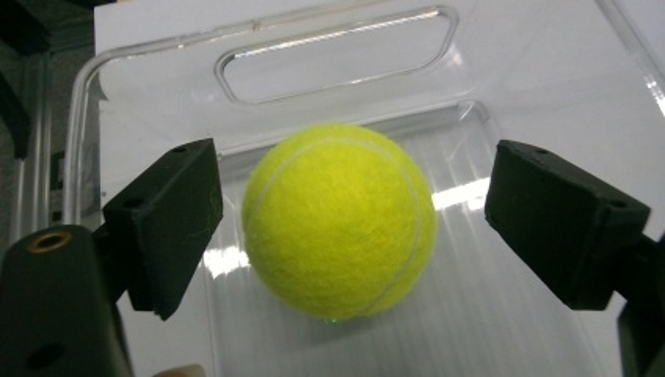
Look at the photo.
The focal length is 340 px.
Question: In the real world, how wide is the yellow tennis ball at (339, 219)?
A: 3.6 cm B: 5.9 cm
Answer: B

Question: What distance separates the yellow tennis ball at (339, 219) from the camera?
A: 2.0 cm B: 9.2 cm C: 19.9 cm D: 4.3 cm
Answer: B

